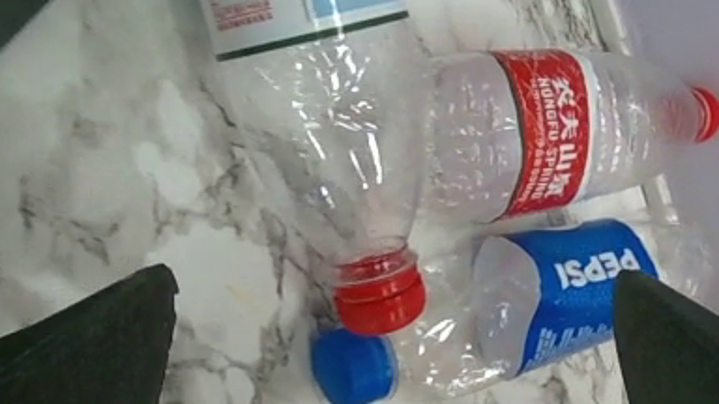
Still short of the red cap at [384, 296] after the jaws advance 0.9 inches straight ahead? Answer: yes
By how much, and which way, is the red cap at [384, 296] off to the side of the gripper? Answer: Something like 0.3 inches to the left.
to reach the blue label do the jaws go right? Answer: yes
How far is the blue label from where the picture was taken? Answer: Maybe 13.0 inches.
